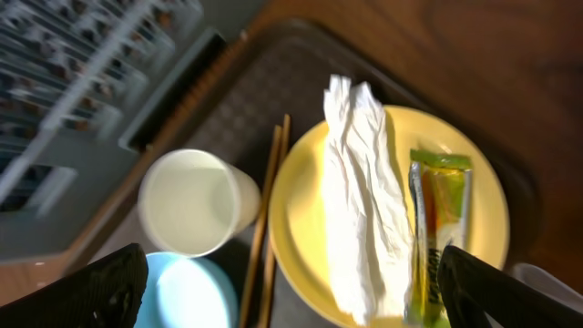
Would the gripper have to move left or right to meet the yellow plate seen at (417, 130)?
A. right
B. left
A. right
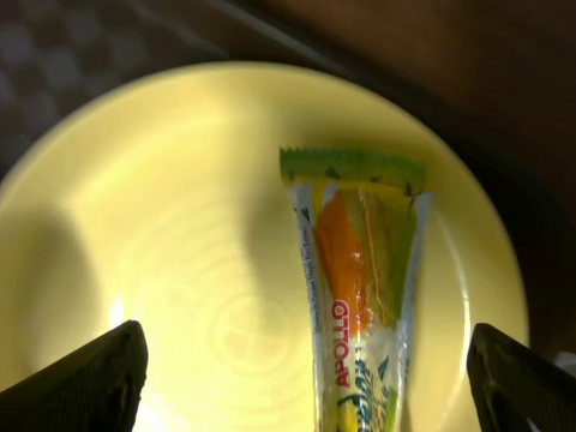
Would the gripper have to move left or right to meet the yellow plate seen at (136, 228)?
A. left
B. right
A. left
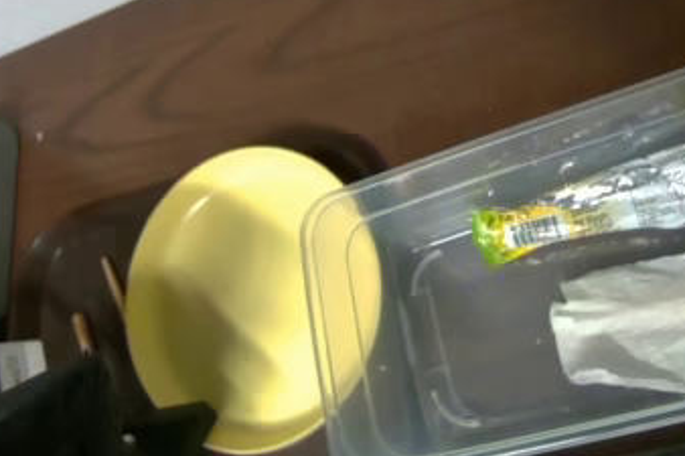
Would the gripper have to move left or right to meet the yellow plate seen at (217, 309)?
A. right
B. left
B. left
